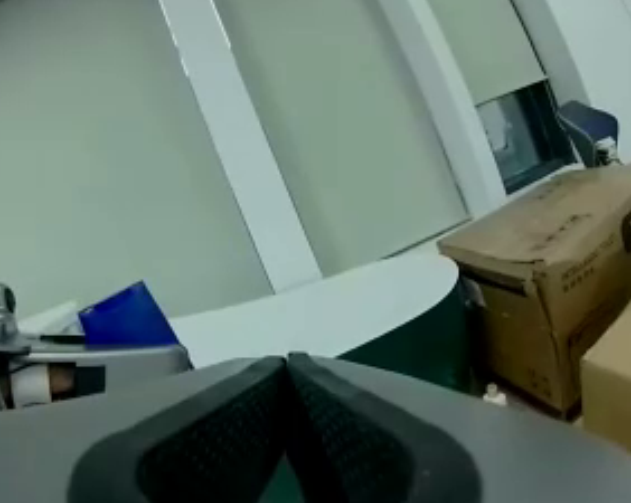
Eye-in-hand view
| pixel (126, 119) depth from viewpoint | 1.247 m |
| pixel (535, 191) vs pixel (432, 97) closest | pixel (535, 191) |
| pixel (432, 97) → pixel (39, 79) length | 1.849 m |
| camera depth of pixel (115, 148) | 1.263 m |
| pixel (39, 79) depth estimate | 1.143 m |
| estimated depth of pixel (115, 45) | 1.173 m |
